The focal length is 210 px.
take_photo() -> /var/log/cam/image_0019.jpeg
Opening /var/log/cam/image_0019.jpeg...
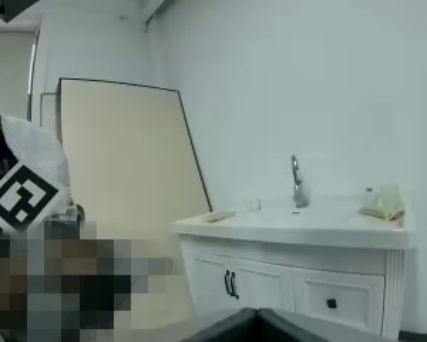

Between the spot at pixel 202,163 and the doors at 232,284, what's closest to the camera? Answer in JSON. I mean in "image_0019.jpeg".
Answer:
{"answer": "doors at 232,284"}
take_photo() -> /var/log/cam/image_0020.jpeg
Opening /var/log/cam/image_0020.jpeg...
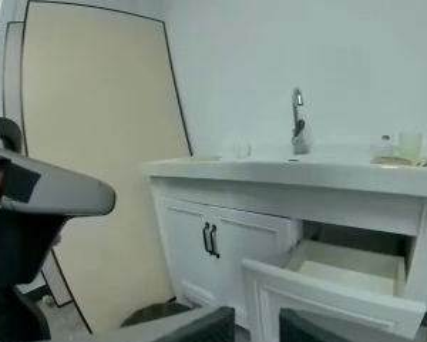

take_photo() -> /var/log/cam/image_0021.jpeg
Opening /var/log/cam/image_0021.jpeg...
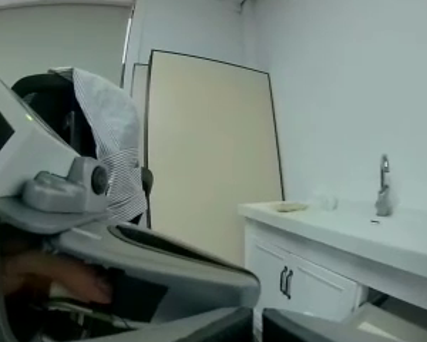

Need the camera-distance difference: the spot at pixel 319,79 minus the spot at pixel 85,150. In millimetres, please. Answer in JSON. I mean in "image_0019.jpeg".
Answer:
{"answer_mm": -262}
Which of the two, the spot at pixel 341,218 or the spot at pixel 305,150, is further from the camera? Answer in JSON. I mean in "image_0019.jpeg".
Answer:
{"answer": "spot at pixel 305,150"}
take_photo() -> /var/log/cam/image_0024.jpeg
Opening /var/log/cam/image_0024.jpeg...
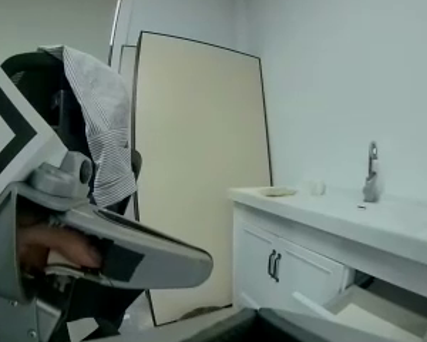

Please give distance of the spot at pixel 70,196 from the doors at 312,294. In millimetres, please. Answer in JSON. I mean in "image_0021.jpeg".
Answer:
{"answer_mm": 733}
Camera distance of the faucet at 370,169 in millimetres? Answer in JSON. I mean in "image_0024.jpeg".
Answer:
{"answer_mm": 750}
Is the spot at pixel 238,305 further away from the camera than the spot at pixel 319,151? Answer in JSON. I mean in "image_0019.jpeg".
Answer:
{"answer": false}
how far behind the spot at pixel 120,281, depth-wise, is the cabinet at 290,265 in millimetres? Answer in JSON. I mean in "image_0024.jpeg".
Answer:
{"answer_mm": 558}
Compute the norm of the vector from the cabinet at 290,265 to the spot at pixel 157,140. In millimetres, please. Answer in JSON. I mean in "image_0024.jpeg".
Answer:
{"answer_mm": 952}
